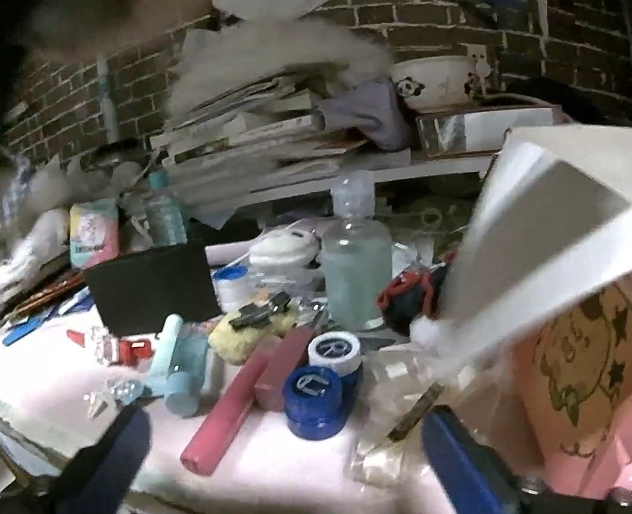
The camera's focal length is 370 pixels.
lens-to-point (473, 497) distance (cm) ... 6.9
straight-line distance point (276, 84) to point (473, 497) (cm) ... 45.4
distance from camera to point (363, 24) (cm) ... 60.4
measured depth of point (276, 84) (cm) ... 42.1
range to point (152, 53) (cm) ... 71.5
